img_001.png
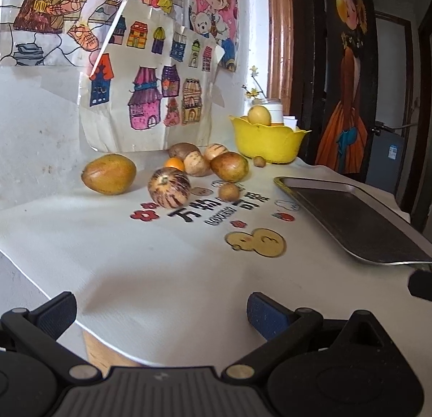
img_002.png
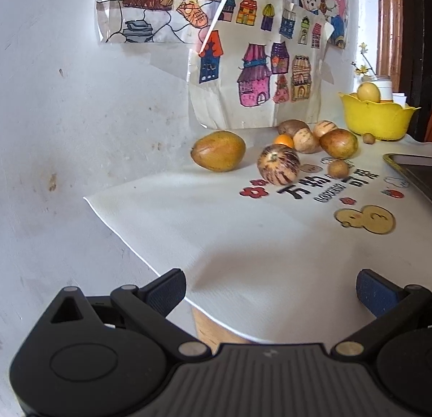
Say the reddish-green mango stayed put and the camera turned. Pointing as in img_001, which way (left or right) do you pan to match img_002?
left

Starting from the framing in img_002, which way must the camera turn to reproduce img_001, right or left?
right

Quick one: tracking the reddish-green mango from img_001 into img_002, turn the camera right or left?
right

